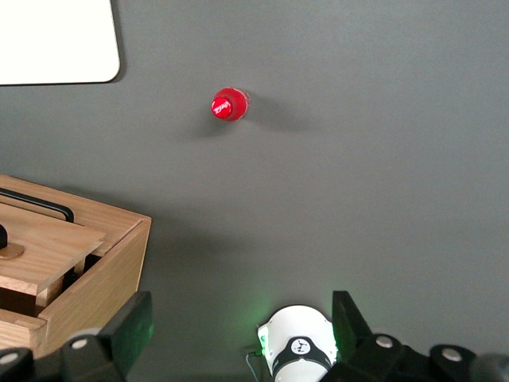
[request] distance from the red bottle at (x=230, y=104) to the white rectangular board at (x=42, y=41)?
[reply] 37.8 cm
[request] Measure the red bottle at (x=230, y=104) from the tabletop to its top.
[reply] 12.8 cm
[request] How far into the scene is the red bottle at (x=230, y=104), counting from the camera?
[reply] 44.4 cm
